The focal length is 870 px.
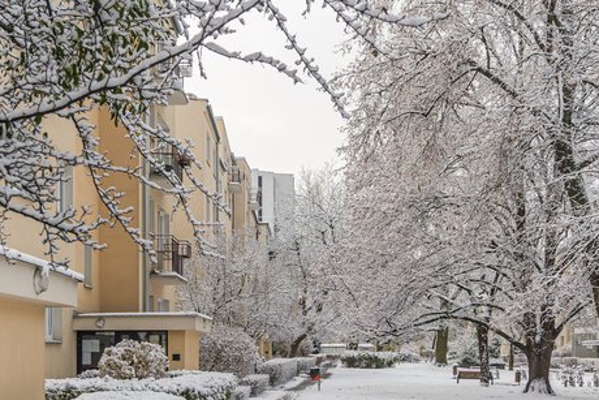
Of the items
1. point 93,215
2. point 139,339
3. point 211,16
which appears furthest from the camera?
point 139,339

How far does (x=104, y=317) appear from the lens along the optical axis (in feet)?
67.2

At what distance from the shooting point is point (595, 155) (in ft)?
55.3

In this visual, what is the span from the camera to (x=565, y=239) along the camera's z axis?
1845cm

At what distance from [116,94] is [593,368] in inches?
1539

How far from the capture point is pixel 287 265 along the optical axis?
46194 mm

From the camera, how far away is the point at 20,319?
9.68 m

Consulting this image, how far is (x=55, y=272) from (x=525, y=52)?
38.2 ft

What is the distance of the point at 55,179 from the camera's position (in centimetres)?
423

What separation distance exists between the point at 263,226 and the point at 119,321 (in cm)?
3984

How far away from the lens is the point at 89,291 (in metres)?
22.7

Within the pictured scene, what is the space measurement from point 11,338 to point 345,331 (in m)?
21.2

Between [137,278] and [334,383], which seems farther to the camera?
[334,383]

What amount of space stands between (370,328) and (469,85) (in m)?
10.9

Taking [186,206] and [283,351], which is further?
[283,351]

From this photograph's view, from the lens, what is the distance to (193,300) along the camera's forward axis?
28156 mm

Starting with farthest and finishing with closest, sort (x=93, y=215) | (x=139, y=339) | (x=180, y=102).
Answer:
(x=180, y=102), (x=139, y=339), (x=93, y=215)

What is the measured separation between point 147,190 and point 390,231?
23.3 ft

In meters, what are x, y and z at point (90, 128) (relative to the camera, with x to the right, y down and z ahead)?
(-1.07, -0.36, 4.48)

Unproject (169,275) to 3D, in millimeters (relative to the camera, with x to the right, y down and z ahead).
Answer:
(-3844, 2247, 25853)

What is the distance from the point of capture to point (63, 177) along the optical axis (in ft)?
14.2

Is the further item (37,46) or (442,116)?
(442,116)

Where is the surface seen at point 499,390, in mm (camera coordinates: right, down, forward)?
(6462, 6157, 28174)
